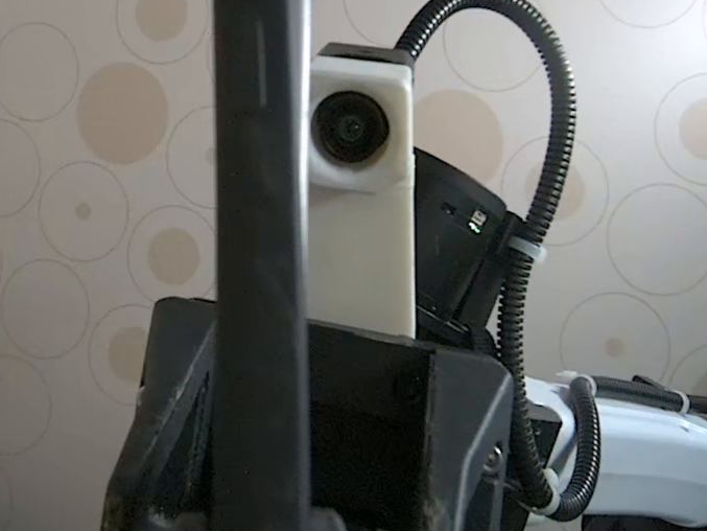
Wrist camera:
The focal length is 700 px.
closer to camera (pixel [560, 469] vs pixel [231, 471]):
pixel [231, 471]
